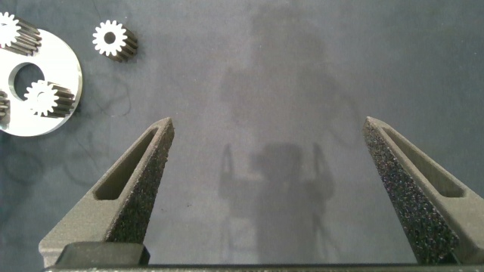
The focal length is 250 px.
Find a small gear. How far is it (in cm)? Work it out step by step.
Location: (115, 41)
Endpoints: (107, 57), (123, 26)
Size in pixels = √((123 − 107)² + (57 − 26)²) = 35 px
Physical size ≈ 4.0 cm
Distance = focal length × physical size / size in pixels = 250 × 4.0 / 35 = 28.6 cm
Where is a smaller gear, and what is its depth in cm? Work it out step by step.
Location: (49, 100)
Endpoints: (45, 116), (52, 83)
Size in pixels = √((52 − 45)² + (116 − 83)²) = 34 px
Physical size ≈ 3.9 cm
Distance = focal length × physical size / size in pixels = 250 × 3.9 / 34 = 28.7 cm
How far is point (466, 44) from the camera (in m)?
0.27
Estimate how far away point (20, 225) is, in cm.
31.5
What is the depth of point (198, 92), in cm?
29.9
